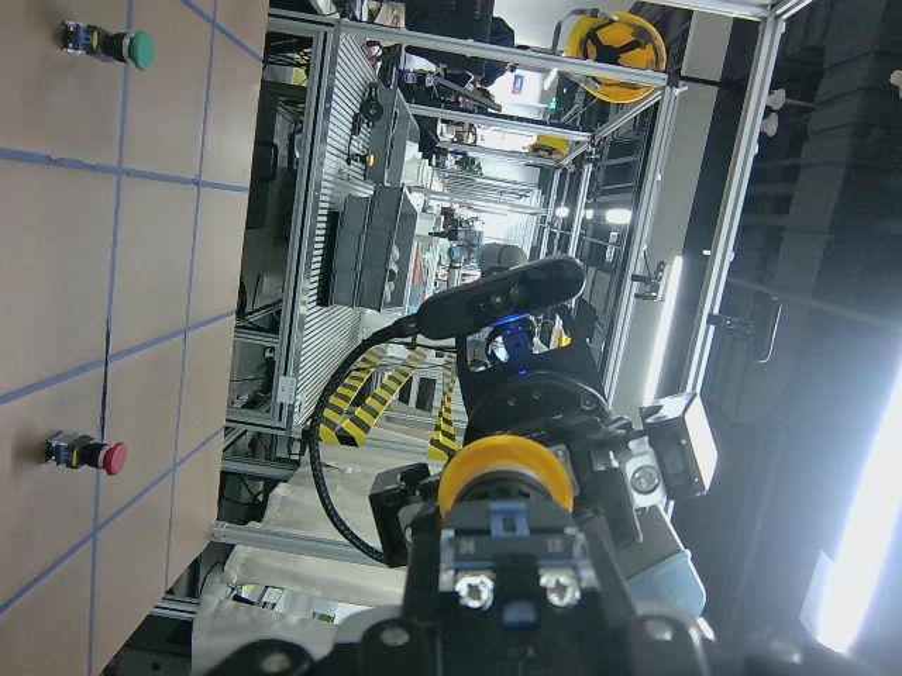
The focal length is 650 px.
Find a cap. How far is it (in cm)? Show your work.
Position in the image: (138, 45)
Edge pixels: (141, 30), (141, 69)
Size in the image = 69 - 30 = 39 px
Actual size ≈ 3.8 cm
Depth = focal length × actual size / size in the image = 650 × 3.8 / 39 = 63.3 cm
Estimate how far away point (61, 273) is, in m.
0.715
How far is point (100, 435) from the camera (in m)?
0.857
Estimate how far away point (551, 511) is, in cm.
14.3
